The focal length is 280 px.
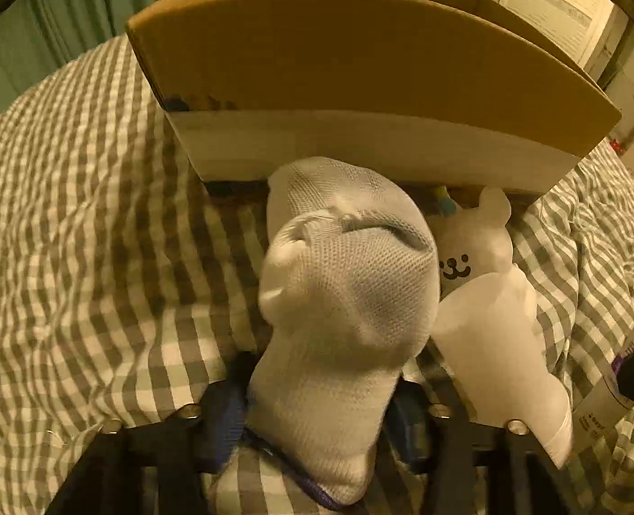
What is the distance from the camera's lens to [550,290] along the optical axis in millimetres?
125

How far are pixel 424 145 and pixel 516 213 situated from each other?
4.05 inches

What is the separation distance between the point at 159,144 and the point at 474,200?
206 millimetres

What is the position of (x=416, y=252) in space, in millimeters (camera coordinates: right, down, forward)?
(24, -1, 65)

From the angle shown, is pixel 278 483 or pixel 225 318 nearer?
pixel 278 483

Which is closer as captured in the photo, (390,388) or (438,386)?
(390,388)

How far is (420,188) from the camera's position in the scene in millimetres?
130

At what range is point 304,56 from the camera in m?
0.068

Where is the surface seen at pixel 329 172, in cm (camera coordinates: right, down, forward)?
(0.4, -2.5, 7.9)

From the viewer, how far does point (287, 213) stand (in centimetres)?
7.7

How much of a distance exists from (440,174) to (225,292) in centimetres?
11.6

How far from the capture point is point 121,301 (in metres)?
0.120

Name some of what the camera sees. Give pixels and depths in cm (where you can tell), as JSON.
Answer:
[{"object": "printed smile", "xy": [456, 273], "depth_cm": 11.2}, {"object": "white plastic bottle", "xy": [501, 354]}]

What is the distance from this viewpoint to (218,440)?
65mm

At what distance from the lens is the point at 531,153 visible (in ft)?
0.328

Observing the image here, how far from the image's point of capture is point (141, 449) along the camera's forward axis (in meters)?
0.055

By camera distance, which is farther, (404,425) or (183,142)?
(183,142)
